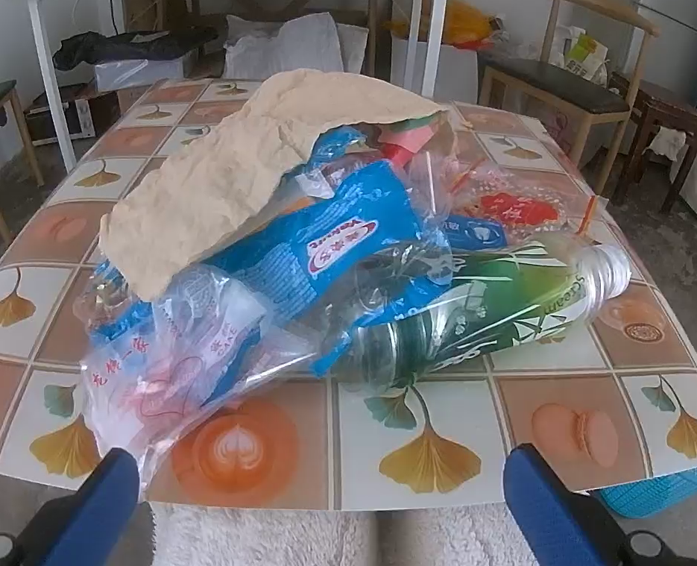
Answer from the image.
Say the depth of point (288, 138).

27 centimeters, roughly.

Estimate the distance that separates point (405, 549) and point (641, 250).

Around 146 centimeters.

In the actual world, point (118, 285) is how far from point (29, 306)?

Around 9 centimeters, point to point.

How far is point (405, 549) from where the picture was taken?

Approximately 23 centimeters.

